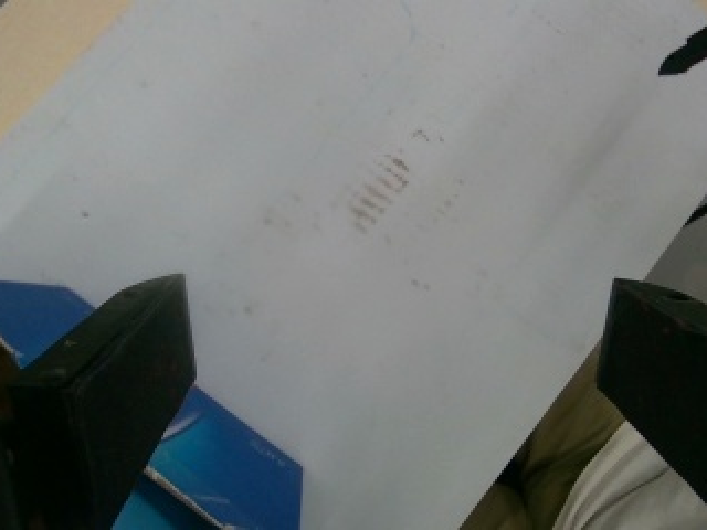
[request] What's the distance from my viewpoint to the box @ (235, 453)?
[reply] roughly 12.8 inches
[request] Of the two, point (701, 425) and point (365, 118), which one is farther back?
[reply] point (365, 118)
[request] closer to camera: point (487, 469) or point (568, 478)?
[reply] point (487, 469)
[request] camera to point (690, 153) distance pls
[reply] roughly 17.8 inches
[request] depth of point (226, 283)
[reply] roughly 15.5 inches
